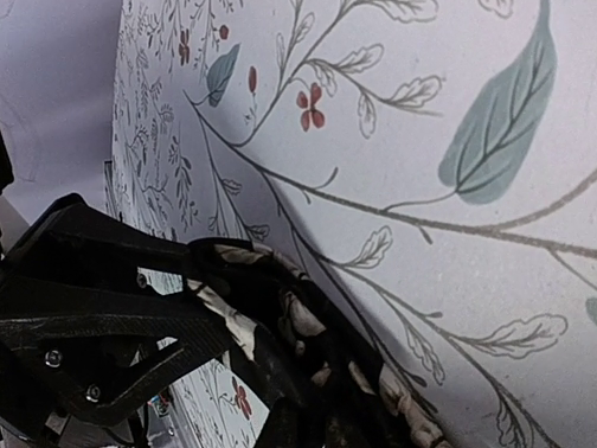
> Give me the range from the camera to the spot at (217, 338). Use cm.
about 10.9 centimetres
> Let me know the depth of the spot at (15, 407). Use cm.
about 11.1 centimetres
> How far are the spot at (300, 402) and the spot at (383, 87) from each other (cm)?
about 6.7 centimetres
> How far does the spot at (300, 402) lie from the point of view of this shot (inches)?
about 3.2 inches
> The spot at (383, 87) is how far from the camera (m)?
about 0.074 metres
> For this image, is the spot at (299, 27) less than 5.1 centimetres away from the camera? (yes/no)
no
